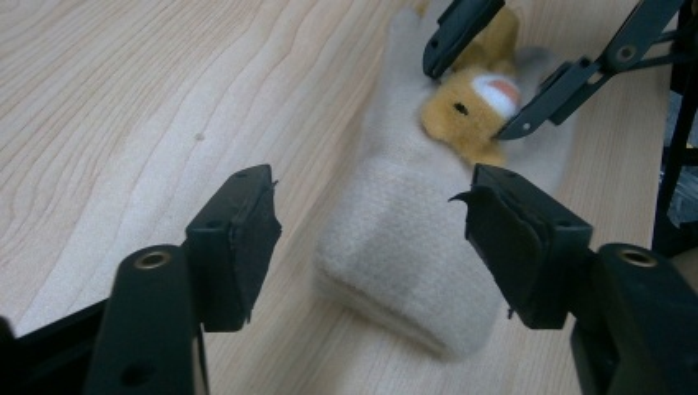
### Estimate how far from the lens the fleecy cream mitten @ column 412, row 264 is. Answer in a sentence.
The depth of the fleecy cream mitten @ column 412, row 264 is 14cm.

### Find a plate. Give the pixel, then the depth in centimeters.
No plate in view, so I can't say.

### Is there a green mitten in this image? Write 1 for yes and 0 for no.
0

